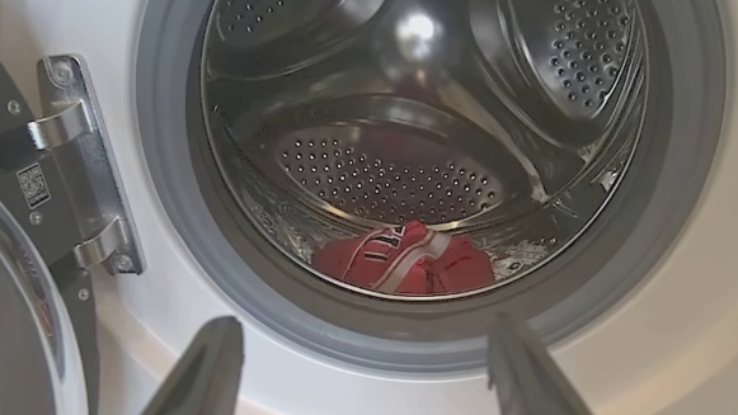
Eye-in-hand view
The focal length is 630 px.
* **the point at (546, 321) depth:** 40.9 cm
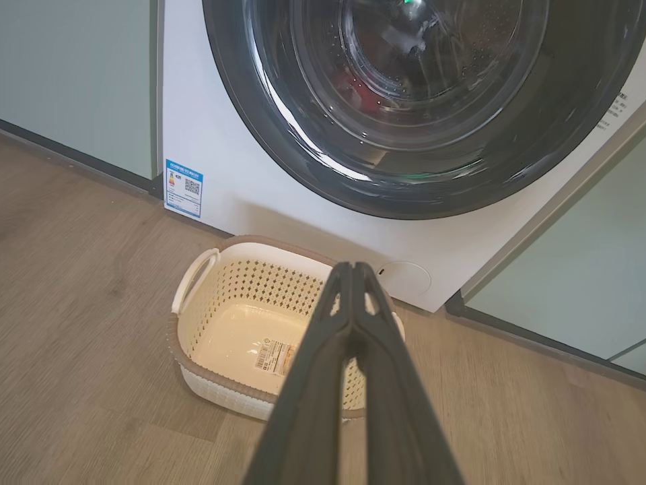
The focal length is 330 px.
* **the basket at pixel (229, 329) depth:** 57.4 cm
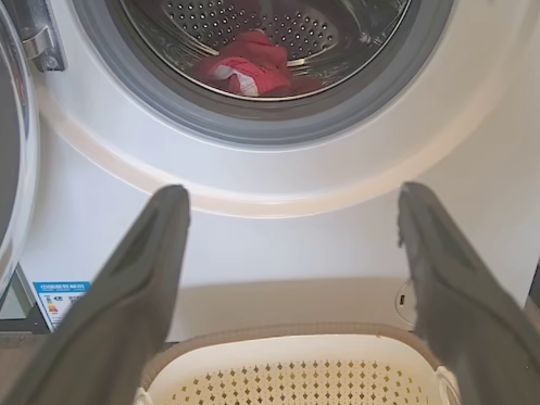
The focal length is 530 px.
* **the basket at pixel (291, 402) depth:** 61.4 cm
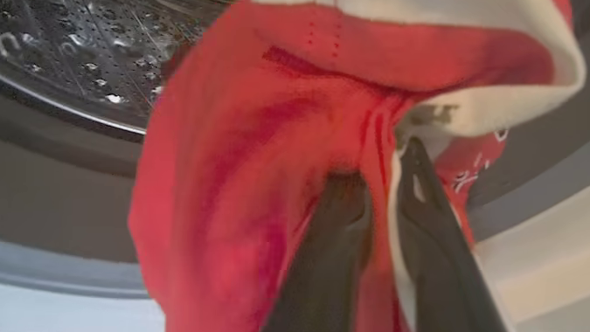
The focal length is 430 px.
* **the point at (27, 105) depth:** 22.2 cm
